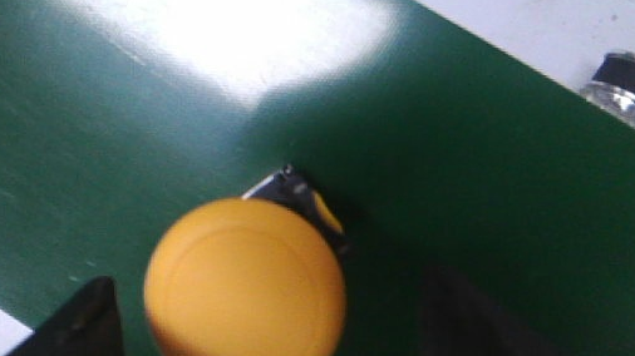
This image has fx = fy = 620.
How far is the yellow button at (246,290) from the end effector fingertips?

0.3 inches

